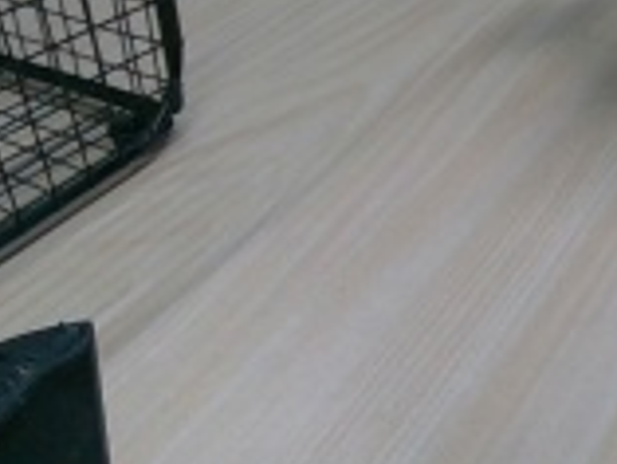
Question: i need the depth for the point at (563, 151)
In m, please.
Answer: Depth: 0.270 m.

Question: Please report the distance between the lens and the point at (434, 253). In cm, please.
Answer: Around 23.2 cm.

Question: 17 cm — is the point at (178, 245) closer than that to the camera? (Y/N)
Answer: N

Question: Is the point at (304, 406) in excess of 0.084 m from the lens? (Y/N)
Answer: Y

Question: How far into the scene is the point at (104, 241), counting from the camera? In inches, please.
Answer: It's about 9.8 in away.

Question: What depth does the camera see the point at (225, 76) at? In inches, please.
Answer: Depth: 12.9 in.

